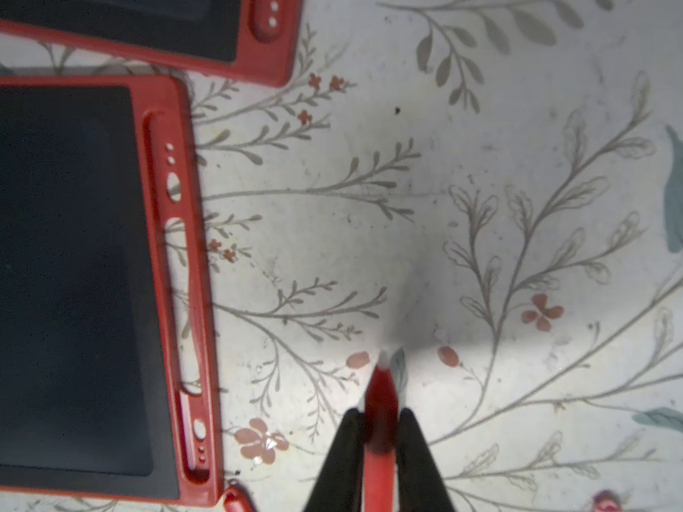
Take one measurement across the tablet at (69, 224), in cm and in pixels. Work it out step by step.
Real span ≈ 14.5 cm
Edges: (69, 77), (69, 493)
Span in the image = 493 − 77 = 416 px
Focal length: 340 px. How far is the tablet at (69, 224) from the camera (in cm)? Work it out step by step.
Depth = focal length × real span ÷ span in the image = 340 × 14.5 ÷ 416 = 11.9 cm
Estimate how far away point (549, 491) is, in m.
0.12
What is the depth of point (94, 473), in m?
0.13
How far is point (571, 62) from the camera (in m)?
0.10
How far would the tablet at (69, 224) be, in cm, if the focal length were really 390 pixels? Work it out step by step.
Depth = focal length × real span ÷ span in the image = 390 × 14.5 ÷ 416 = 13.6 cm
